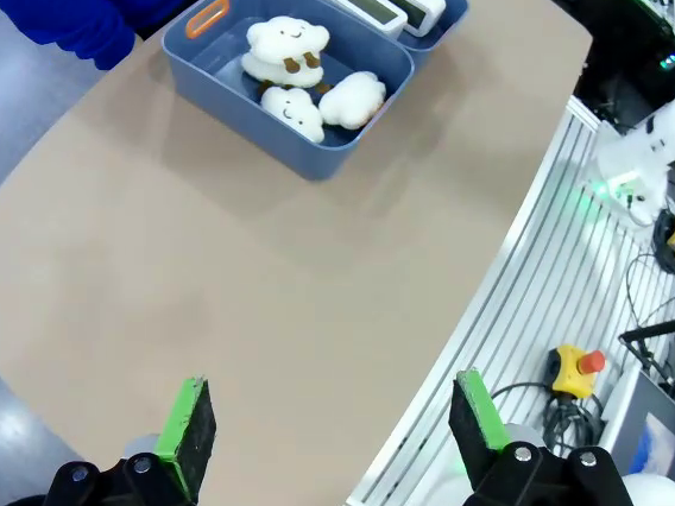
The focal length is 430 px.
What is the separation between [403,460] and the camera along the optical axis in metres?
0.615

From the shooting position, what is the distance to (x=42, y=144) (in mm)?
477

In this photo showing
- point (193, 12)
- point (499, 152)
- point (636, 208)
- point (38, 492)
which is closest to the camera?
point (193, 12)

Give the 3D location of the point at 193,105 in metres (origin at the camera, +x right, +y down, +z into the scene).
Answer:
(-0.193, -0.201, 0.536)

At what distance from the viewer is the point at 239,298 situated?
1.581ft

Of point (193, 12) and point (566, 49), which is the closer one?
point (193, 12)

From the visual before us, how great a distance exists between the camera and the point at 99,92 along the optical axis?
51.3 cm

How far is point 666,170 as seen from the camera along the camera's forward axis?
28.31 inches

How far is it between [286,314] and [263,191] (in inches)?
6.04

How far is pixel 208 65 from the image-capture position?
546mm

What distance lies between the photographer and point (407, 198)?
0.561m

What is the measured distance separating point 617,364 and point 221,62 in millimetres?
914

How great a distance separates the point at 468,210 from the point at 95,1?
63.2 cm

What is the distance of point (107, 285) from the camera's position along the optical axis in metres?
0.454

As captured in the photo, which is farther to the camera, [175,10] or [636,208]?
[636,208]

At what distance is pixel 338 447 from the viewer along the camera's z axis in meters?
0.458

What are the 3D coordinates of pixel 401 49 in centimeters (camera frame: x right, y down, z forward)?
(8.2, -26.3, 51.0)

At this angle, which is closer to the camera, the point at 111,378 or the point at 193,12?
the point at 111,378

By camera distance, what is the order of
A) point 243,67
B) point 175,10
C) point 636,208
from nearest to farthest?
point 243,67, point 175,10, point 636,208

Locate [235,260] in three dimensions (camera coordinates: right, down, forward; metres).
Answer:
(-0.118, 0.009, 0.493)

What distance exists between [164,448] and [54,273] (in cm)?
45.5

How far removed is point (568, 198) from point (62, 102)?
1.735 m

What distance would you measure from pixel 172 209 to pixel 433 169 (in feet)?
1.143
